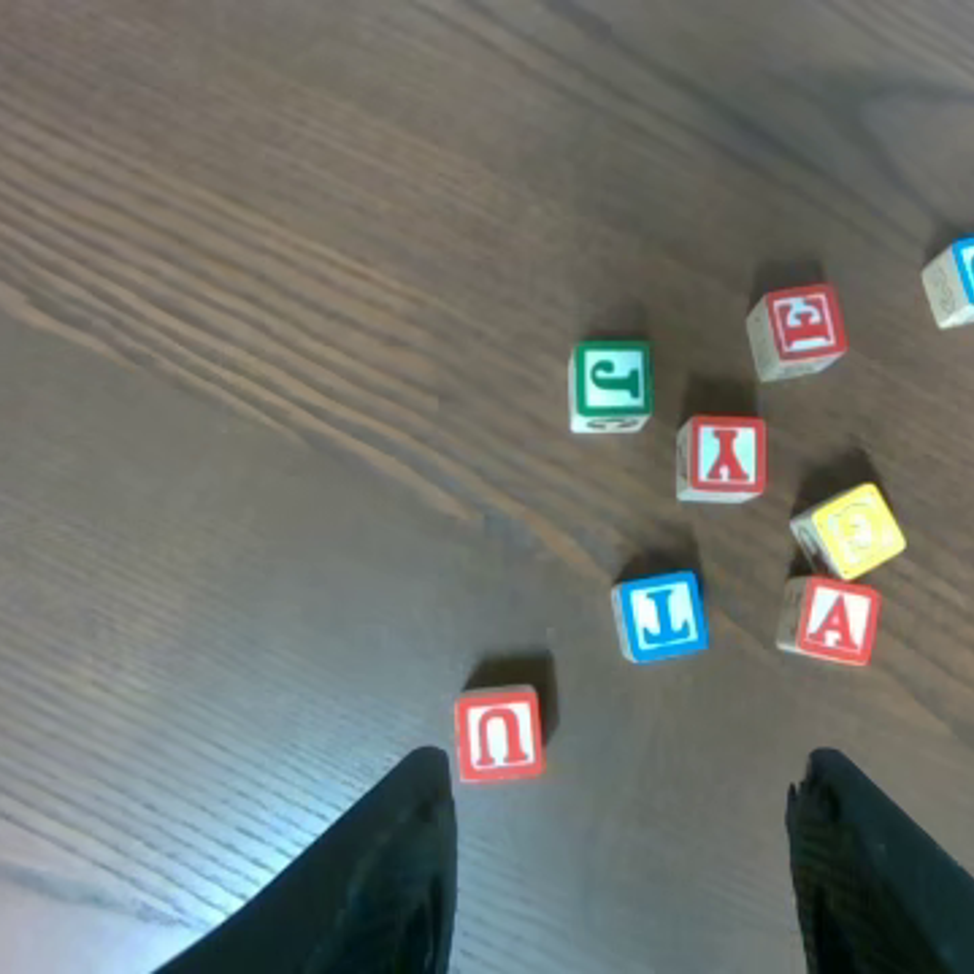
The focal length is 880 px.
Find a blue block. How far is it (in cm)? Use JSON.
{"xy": [656, 604], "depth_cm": 33.6}
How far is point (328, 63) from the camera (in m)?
0.381
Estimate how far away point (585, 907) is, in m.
0.347
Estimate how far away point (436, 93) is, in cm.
38.5
